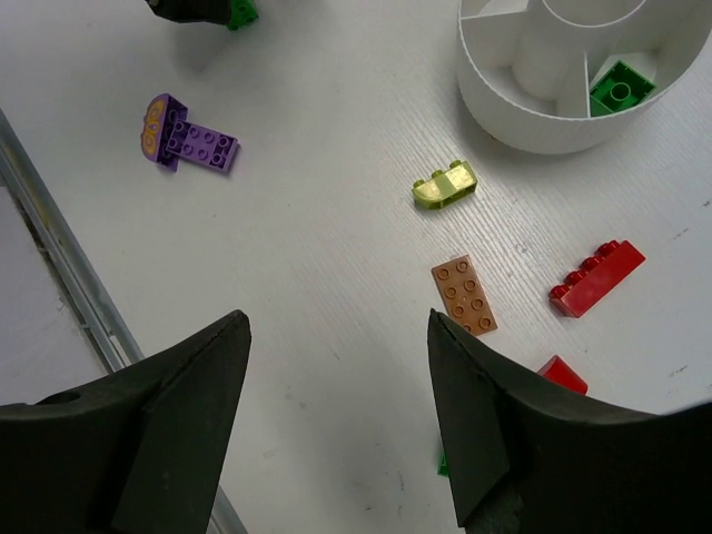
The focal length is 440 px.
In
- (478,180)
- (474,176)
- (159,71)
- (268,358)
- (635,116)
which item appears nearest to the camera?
(635,116)

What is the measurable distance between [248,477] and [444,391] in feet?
1.055

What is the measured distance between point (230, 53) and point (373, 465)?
39.7 centimetres

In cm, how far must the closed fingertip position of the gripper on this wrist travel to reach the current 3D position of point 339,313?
22.9

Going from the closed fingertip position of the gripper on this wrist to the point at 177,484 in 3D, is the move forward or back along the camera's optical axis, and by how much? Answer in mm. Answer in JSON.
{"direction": "back", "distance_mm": 58}

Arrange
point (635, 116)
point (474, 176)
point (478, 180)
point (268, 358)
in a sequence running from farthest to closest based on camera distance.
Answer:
point (268, 358), point (478, 180), point (474, 176), point (635, 116)

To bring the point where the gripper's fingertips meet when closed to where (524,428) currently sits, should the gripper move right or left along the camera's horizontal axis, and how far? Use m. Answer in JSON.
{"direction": "right", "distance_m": 0.032}

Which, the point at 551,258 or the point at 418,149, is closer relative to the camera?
the point at 551,258

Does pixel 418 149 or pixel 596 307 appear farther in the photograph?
pixel 418 149

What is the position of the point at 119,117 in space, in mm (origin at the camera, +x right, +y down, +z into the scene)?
(-237, -157, 433)

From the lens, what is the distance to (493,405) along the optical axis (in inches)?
3.19

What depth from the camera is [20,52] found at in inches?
18.16

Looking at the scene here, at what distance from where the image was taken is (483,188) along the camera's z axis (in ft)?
1.183

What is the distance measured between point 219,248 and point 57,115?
23.7 centimetres

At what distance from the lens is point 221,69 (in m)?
0.414

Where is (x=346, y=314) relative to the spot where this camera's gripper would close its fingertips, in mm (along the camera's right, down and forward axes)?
(-2, 18, 227)

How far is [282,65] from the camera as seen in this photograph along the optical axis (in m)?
0.402

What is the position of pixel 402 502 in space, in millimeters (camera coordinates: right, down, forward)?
(38, 189, 357)

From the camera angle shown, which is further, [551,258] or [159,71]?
[159,71]

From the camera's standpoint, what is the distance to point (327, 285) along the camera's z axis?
38.1 centimetres

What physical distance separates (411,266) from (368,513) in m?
0.210

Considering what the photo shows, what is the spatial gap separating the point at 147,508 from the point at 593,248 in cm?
35.2

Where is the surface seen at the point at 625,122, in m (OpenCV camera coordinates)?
(0.175, -0.098, 0.280)

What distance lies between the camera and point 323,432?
373mm

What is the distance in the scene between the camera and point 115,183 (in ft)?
1.408

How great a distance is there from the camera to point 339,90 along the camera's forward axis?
1.278 ft

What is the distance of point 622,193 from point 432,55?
19.4 cm
